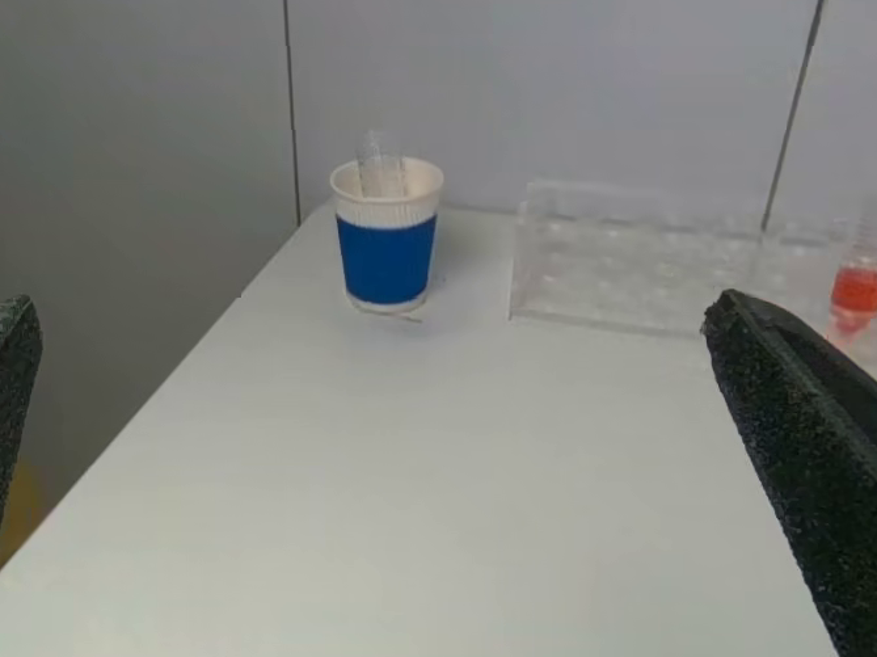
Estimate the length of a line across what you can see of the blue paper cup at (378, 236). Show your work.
True size ≈ 6.5 cm
Edge pixels: (339, 239), (434, 232)
Size in pixels = √((434 - 339)² + (239 - 232)²) = 95 px
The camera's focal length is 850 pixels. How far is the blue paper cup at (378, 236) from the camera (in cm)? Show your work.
Depth = focal length · true size / size in pixels = 850 · 6.5 / 95 = 58.2 cm
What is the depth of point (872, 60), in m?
0.582
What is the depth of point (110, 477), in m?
0.473
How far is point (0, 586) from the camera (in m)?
0.411
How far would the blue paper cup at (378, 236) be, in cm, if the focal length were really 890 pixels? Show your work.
Depth = focal length · true size / size in pixels = 890 · 6.5 / 95 = 60.9 cm
